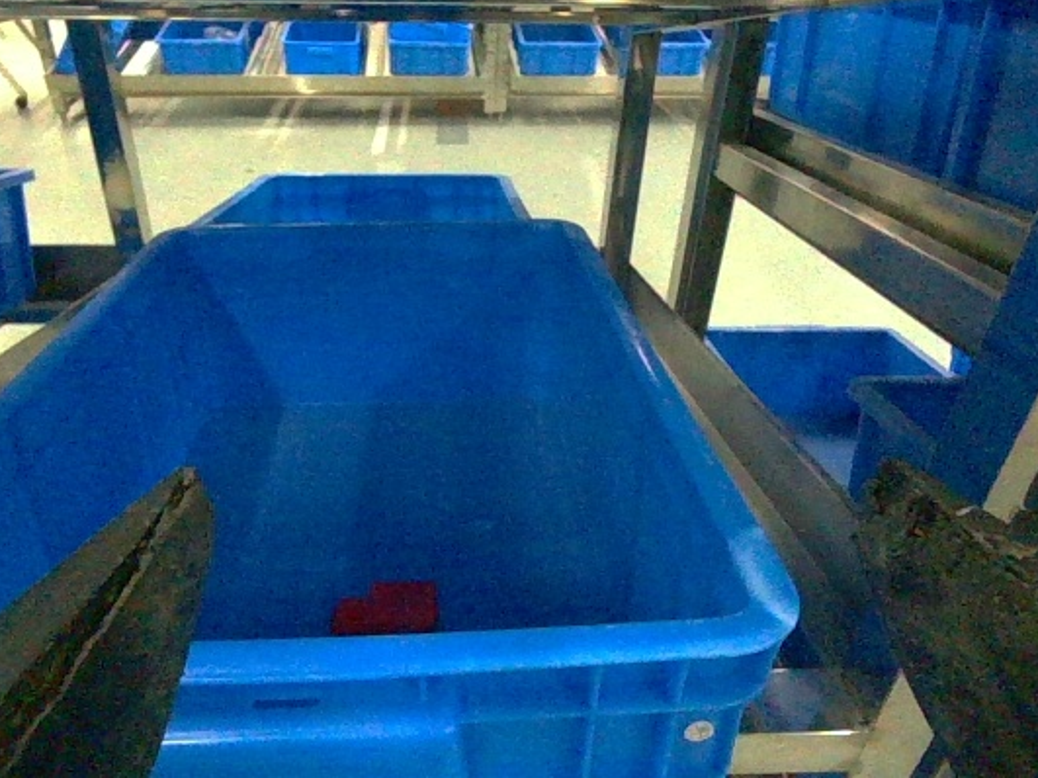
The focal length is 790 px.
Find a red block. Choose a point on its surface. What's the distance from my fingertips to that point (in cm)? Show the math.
Where the fingertips would meet: pixel (531, 505), depth ≈ 10.1 cm
Red block: pixel (386, 608), depth ≈ 43.5 cm
Ahead = object depth - fingertip depth = 43.5 - 10.1 = 33.4 cm
Right of the fingertips ≈ -5.1 cm
Down from the fingertips ≈ 13.3 cm
Distance = √(ahead² + right² + down²) = √(33.4² + (-5.1)² + 13.3²) = 36.3 cm
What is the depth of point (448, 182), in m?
1.068
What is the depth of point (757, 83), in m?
0.926
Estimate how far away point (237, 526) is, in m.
0.546
